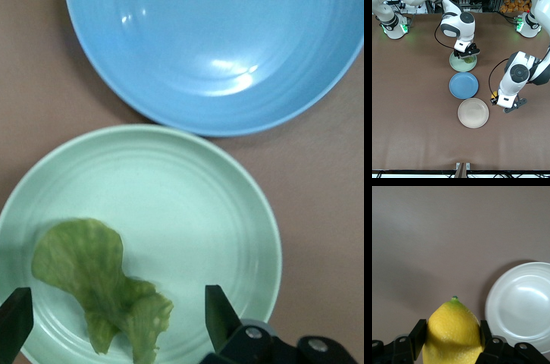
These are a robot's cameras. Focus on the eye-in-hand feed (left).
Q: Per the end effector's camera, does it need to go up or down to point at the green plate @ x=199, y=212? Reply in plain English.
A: In the camera picture, the vertical way to aim at the green plate @ x=199, y=212 is up.
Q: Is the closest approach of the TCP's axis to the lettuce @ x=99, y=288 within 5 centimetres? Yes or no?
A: Yes.
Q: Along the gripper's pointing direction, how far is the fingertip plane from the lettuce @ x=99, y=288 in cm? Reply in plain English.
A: The lettuce @ x=99, y=288 lies ahead of the gripper tips, along the gripper axis, by 3.5 centimetres.
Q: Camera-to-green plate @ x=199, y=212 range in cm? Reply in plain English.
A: Measured from the camera, the green plate @ x=199, y=212 is 21.2 centimetres away.
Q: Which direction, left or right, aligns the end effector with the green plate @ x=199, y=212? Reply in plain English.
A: Relative to my fingers, the green plate @ x=199, y=212 is on my right.
